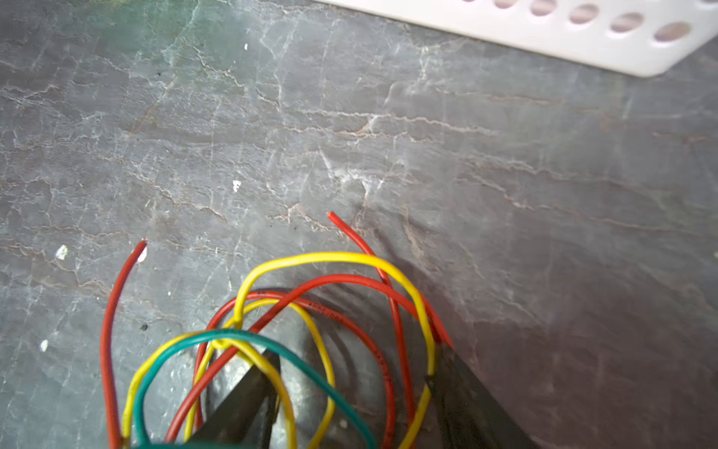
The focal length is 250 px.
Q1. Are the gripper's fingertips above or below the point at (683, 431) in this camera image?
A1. The gripper's fingertips appear above the point at (683, 431) in the camera image.

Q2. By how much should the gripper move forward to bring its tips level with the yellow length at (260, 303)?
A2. 2 cm or so.

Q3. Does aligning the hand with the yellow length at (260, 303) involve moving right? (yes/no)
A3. No.

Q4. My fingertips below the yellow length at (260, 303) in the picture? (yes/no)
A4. Yes.

